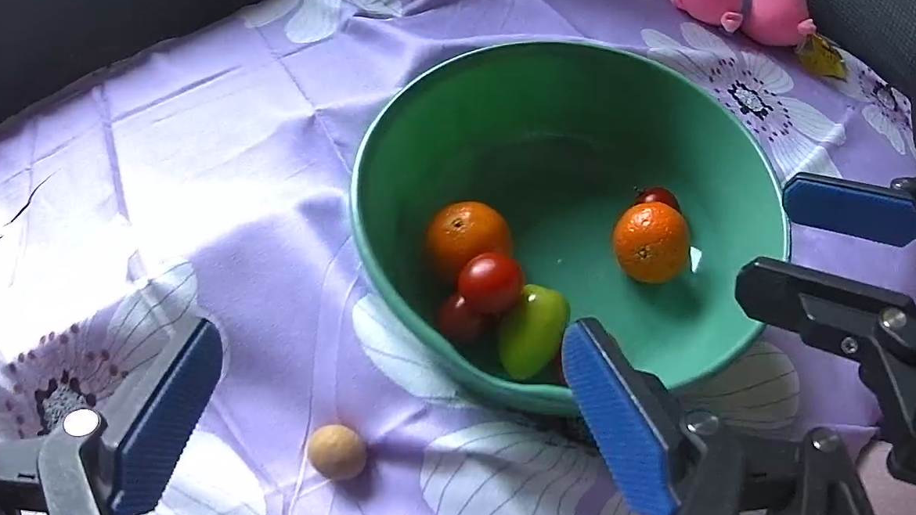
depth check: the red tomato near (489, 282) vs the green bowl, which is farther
The green bowl
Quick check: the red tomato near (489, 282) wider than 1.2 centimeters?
Yes
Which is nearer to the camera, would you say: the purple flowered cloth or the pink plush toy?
The purple flowered cloth
